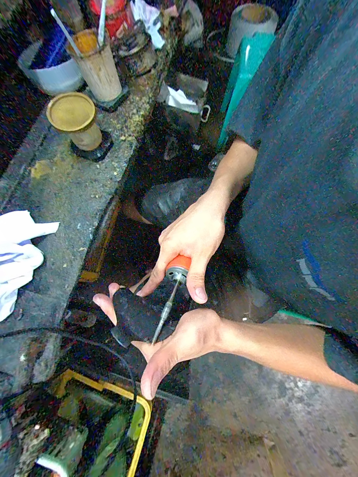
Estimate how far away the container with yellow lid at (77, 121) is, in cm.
41.8
